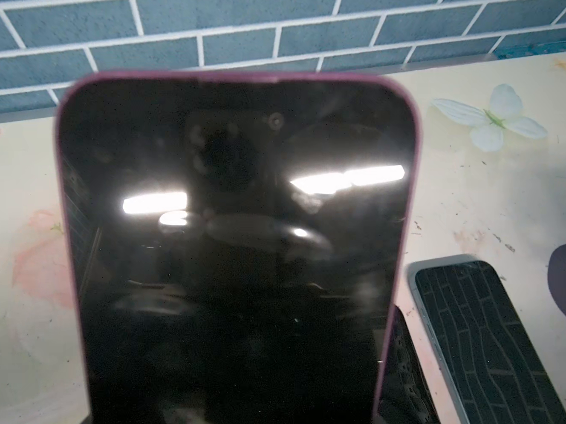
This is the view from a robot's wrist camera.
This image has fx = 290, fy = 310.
Operator: What distance is pixel (466,209) from the camera at? Use a full sentence.
Robot: The depth of pixel (466,209) is 32.2 centimeters.
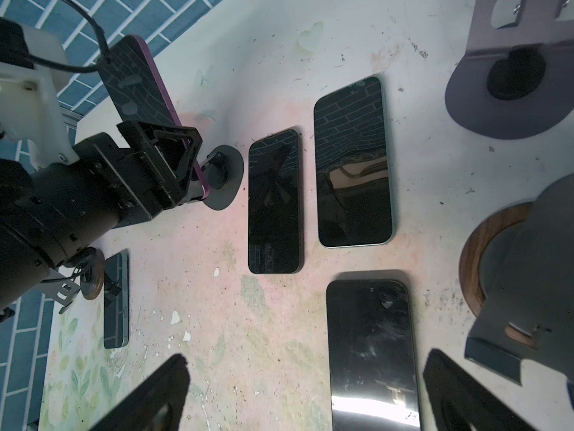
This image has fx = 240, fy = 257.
Operator: What distance is the little dark phone stand at pixel (226,179) from the camera at? Use a full sentence.
Robot: The depth of the little dark phone stand at pixel (226,179) is 33.4 centimeters.
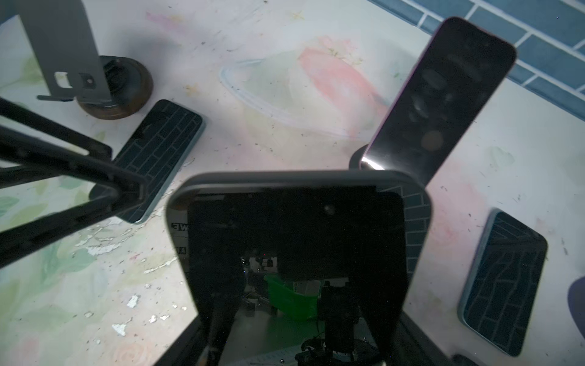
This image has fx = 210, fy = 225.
Operator: What distance is the propped phone at pixel (444,101) from the camera at? Use a full sentence.
Robot: The depth of the propped phone at pixel (444,101) is 19.4 centimeters.
